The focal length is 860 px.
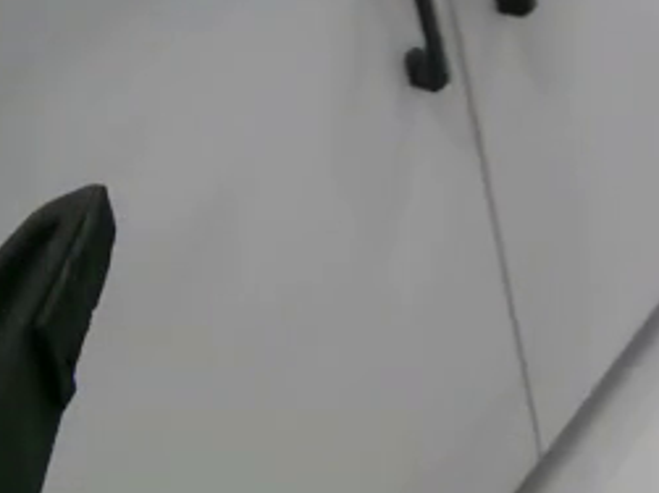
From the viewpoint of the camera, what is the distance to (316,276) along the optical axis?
1.590 ft

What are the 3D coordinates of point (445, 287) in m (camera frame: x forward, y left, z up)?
(0.577, -0.078, -0.028)

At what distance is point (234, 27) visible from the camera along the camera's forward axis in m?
0.393

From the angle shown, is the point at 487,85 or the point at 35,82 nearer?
the point at 35,82

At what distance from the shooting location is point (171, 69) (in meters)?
0.377

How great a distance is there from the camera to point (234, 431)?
477 mm

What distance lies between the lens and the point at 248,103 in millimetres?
413

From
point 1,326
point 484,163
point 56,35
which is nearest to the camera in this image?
point 1,326

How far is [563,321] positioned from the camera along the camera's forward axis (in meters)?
0.715

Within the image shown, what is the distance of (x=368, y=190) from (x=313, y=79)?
81 millimetres

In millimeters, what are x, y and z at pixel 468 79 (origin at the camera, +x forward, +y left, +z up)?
(527, -85, 101)

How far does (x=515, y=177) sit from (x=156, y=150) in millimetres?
296

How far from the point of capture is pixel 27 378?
9.9 cm

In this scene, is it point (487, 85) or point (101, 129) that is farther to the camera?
point (487, 85)

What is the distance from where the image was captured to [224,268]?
0.435 meters

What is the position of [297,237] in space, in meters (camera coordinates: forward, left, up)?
(0.464, 0.016, 0.004)

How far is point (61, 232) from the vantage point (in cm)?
11.7

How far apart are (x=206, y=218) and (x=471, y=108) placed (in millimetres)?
204

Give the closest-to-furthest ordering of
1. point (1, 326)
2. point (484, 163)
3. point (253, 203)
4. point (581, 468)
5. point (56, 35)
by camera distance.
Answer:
point (1, 326)
point (56, 35)
point (253, 203)
point (484, 163)
point (581, 468)

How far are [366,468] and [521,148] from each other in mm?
242

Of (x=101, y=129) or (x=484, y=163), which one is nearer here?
(x=101, y=129)

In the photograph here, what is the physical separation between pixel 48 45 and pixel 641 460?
79.6 centimetres

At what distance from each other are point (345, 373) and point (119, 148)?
222 mm
